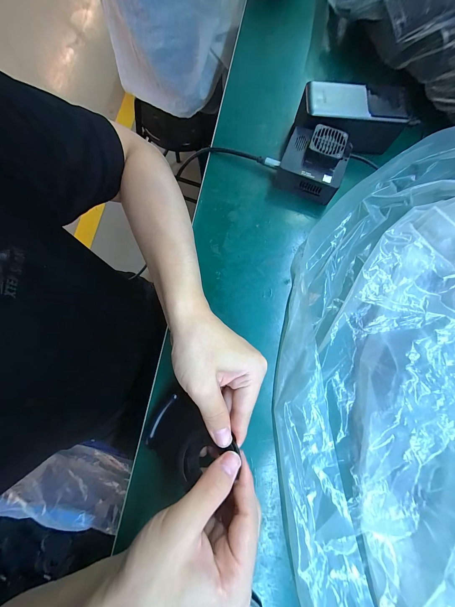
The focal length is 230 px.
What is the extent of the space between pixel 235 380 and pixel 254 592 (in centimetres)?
20.3

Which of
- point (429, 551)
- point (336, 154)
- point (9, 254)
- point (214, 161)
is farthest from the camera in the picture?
point (214, 161)

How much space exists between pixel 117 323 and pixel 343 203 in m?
0.38

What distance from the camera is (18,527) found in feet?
2.10

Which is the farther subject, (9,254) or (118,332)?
(118,332)

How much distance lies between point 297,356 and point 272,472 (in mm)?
121

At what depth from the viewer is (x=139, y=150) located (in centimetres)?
27.2

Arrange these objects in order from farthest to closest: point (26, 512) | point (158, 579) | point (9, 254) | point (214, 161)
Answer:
point (26, 512) → point (214, 161) → point (9, 254) → point (158, 579)

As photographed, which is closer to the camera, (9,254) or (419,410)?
(9,254)

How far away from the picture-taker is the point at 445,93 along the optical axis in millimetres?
313

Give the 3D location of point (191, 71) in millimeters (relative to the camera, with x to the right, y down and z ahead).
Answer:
(-98, -623, 628)

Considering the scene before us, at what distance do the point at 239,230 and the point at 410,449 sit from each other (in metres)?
0.29

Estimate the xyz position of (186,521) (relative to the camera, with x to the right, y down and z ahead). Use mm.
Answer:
(-26, 141, 151)

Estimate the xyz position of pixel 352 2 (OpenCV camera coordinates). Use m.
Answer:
(0.190, -0.456, 0.354)

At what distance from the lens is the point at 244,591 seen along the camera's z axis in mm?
143

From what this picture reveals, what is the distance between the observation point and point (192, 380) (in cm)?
17.7

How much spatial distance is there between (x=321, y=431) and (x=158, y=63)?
87.4 centimetres

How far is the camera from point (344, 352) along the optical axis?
237 millimetres

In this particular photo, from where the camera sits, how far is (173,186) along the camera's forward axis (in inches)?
10.34

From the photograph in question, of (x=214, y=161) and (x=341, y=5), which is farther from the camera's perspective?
(x=341, y=5)

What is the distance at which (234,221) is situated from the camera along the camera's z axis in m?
0.30

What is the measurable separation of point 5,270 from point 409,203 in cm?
39.7

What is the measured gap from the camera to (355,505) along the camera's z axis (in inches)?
8.30
